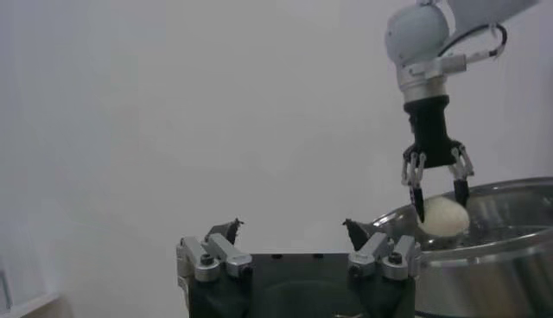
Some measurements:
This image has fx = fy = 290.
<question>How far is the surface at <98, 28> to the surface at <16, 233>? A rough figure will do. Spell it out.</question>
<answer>Twenty inches</answer>
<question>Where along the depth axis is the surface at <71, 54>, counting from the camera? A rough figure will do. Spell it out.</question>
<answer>Twenty-six inches</answer>
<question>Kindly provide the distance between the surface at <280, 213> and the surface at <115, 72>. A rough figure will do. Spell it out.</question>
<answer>Twenty-one inches</answer>
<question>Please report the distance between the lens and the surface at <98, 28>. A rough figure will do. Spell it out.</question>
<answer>Twenty-seven inches</answer>
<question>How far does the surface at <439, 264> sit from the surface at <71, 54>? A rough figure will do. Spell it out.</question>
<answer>Thirty-three inches</answer>
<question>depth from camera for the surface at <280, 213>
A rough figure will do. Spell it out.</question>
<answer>Twenty-eight inches</answer>
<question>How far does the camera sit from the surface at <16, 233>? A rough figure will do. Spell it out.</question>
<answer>Twenty-six inches</answer>
